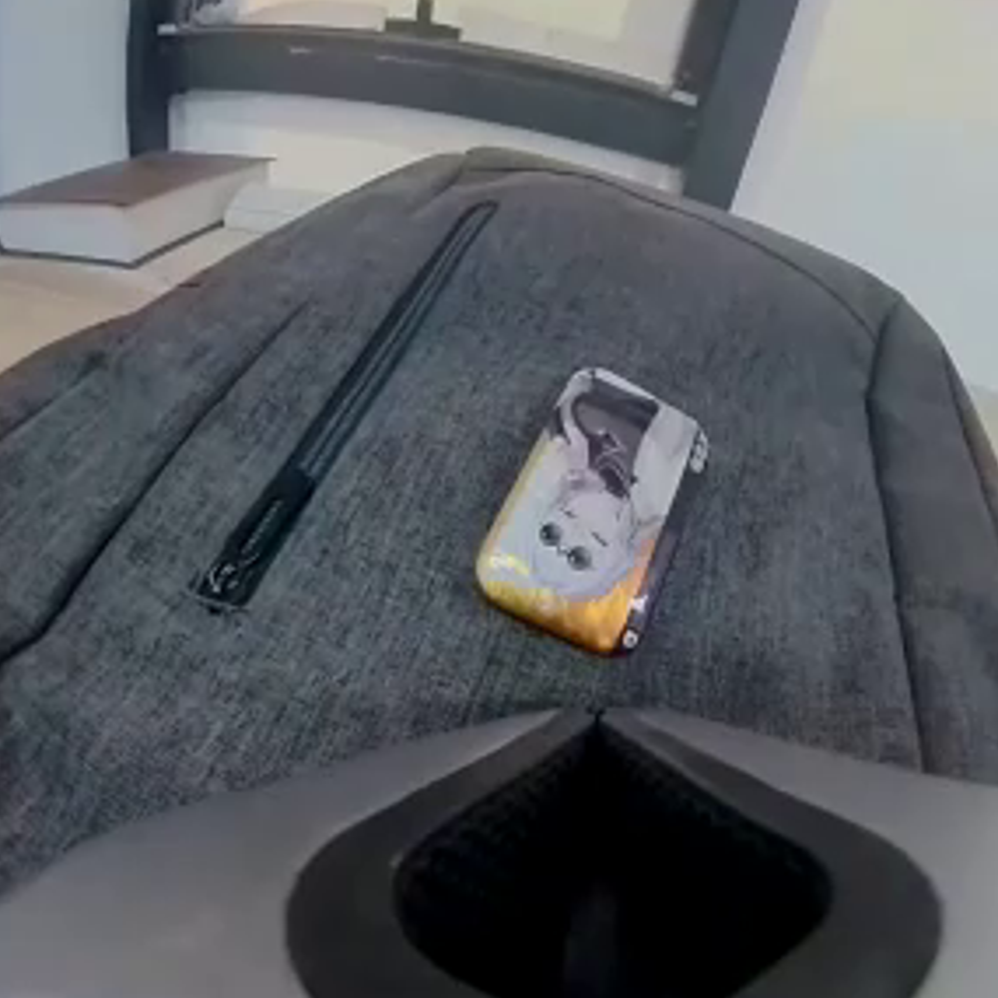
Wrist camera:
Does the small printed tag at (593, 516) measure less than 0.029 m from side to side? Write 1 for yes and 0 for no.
0
